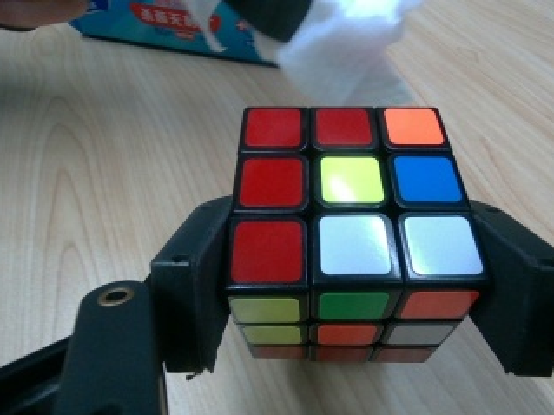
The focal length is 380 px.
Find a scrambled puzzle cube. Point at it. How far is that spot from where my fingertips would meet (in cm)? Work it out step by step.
Where the fingertips would meet: pixel (336, 237), depth ≈ 11.2 cm
Scrambled puzzle cube: pixel (356, 273), depth ≈ 6.9 cm
Forward = object depth - fingertip depth = 6.9 - 11.2 = -4.3 cm
Right of the fingertips ≈ 0.0 cm
Down from the fingertips ≈ 0.4 cm
Total distance = sqrt(forward^2 + right^2 + down^2) = sqrt((-4.3)^2 + 0.0^2 + 0.4^2) = 4.3 cm
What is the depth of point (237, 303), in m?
0.072
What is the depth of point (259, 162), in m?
0.086
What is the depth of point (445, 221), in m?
0.076
